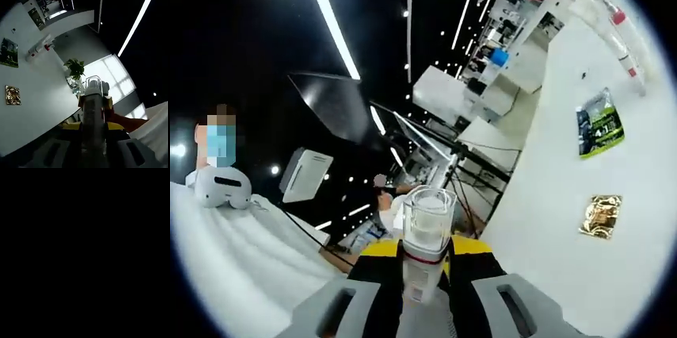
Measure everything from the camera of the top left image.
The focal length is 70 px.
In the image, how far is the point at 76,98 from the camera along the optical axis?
1.078 m

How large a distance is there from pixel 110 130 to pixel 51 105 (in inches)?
14.72

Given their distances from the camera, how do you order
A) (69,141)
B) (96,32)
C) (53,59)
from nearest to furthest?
(69,141)
(53,59)
(96,32)

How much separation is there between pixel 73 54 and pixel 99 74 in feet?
4.418

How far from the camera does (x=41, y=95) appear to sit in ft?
1.082

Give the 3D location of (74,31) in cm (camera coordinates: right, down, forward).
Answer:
(-58.8, -264.6, 304.6)

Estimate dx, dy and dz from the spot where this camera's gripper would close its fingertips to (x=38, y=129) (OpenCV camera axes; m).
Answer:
(-0.178, 0.094, 0.064)

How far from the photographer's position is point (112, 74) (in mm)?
2670

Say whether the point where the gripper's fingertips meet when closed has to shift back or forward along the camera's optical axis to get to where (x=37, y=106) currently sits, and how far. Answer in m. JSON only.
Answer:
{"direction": "forward", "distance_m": 0.135}

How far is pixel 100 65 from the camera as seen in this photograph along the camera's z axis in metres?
2.765

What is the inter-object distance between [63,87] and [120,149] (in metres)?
0.792

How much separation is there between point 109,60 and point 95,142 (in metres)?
3.076

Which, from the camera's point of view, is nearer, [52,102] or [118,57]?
[52,102]

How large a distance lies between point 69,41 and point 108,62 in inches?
79.06

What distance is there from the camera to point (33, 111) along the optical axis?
21.7cm

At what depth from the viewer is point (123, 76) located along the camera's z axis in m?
2.624

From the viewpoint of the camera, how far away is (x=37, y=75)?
37.0 cm

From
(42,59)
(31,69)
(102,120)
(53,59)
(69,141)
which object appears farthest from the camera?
(53,59)

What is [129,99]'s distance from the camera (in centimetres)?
243.5

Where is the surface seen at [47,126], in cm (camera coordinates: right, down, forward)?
(-15.6, 16.9, 23.8)

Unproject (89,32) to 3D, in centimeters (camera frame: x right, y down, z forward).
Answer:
(18.3, -257.1, 302.1)

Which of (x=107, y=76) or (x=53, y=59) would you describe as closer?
(x=53, y=59)

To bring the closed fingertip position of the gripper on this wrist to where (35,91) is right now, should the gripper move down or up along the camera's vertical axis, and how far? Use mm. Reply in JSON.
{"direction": "up", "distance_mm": 29}

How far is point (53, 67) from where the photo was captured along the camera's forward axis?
77.5 cm

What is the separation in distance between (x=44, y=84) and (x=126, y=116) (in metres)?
2.944

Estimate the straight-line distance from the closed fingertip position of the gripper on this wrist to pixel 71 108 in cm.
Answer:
56.9
